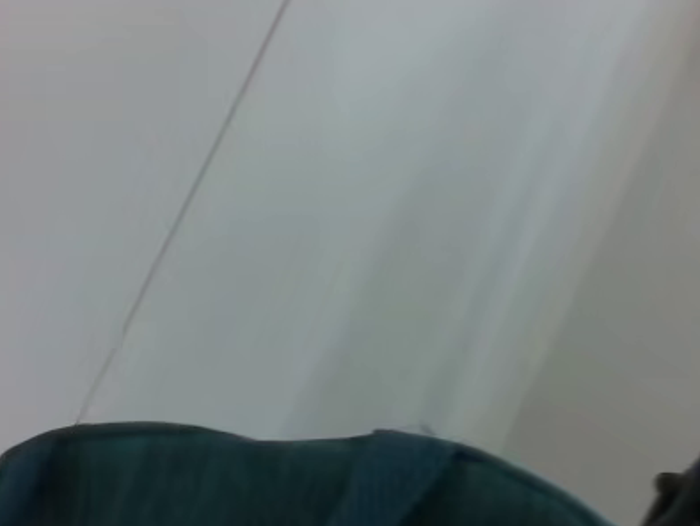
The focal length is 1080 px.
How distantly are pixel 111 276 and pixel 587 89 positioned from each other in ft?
2.531

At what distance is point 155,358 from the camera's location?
0.676 meters

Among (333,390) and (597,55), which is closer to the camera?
(333,390)

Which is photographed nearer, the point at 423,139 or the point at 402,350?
the point at 423,139

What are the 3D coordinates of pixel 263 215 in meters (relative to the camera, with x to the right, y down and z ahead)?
(-0.057, -0.031, 0.722)

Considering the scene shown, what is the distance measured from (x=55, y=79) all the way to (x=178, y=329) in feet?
0.713

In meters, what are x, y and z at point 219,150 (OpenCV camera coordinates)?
(-0.078, -0.067, 0.650)

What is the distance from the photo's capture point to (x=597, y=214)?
1.502 metres

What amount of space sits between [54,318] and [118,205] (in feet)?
0.229

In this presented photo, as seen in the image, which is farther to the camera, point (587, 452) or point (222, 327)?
point (587, 452)

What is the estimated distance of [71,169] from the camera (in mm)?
544

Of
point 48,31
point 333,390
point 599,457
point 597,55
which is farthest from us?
point 599,457

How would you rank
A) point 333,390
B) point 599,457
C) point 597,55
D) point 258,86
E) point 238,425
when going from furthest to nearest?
point 599,457
point 597,55
point 333,390
point 238,425
point 258,86

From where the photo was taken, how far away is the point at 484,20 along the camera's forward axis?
3.001 feet

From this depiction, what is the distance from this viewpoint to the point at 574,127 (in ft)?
4.091

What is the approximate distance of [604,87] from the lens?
1.285 meters

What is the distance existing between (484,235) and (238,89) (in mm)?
525

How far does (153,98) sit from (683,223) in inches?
45.32

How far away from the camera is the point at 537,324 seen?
144.9 centimetres

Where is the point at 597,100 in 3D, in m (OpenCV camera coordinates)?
(0.289, -0.189, 1.283)

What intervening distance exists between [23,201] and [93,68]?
73mm

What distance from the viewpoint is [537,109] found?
111.4cm

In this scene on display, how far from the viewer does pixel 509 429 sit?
1542 millimetres
